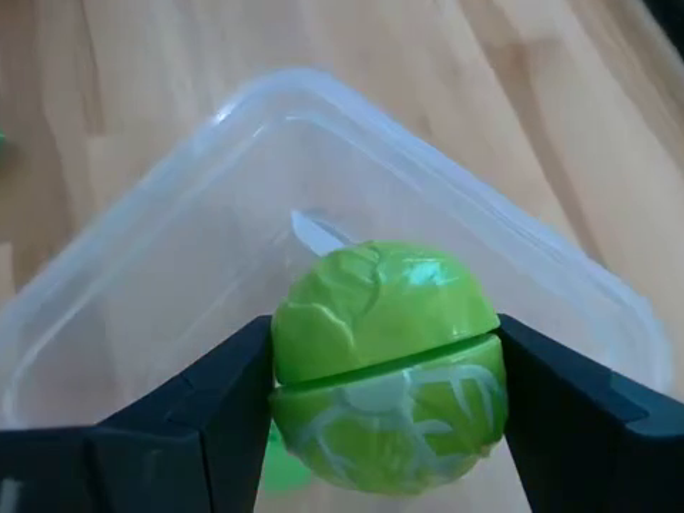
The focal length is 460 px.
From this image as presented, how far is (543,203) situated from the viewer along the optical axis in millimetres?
226

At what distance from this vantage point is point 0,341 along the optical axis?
0.217m

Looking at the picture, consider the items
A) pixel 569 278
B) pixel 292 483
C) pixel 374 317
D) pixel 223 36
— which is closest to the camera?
pixel 374 317

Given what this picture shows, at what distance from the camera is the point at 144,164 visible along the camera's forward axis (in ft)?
0.800

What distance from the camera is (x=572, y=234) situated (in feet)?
0.721

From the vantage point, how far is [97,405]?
0.674 feet

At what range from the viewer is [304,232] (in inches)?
8.93

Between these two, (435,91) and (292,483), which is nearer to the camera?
(292,483)

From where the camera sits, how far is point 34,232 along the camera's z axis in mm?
234

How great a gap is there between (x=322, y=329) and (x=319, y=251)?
0.140m

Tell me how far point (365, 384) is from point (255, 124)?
0.200m

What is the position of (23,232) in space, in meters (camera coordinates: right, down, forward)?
(-0.164, -0.012, 0.235)

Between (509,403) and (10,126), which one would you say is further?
(10,126)

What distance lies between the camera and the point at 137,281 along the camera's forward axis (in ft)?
0.732

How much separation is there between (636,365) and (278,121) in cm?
20.7

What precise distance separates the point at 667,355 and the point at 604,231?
2.40 inches

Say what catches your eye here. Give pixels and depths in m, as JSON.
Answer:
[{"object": "pale-green leafy round", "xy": [388, 362], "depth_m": 0.080}]

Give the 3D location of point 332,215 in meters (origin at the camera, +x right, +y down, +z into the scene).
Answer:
(-0.005, -0.020, 0.229)
